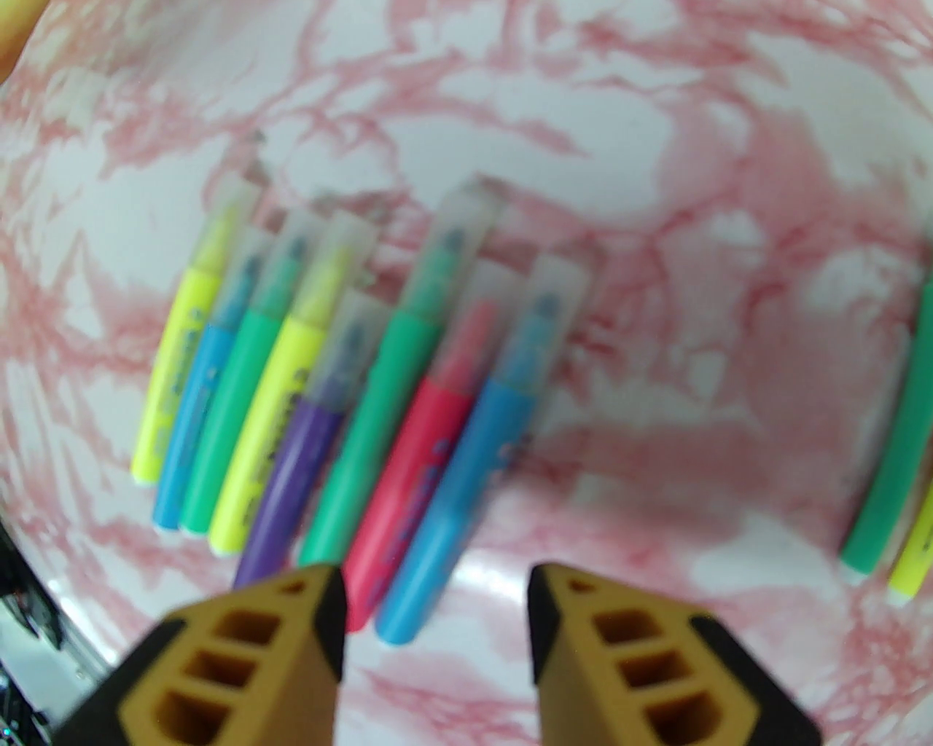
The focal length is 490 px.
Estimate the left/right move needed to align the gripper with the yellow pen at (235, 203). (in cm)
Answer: left: 7.4
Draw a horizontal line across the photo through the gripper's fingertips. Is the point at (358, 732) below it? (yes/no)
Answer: yes
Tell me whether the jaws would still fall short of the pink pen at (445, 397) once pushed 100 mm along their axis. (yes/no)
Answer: no
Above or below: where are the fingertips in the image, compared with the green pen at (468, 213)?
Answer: below
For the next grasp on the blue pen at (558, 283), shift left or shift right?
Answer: right
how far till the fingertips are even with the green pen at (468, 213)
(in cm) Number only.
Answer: 8.2
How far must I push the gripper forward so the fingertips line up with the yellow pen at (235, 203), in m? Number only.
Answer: 0.107
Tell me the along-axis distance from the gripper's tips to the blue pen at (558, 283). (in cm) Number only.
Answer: 6.1
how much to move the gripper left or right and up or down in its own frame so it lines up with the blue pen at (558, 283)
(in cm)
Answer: right: 3.0 / up: 4.4
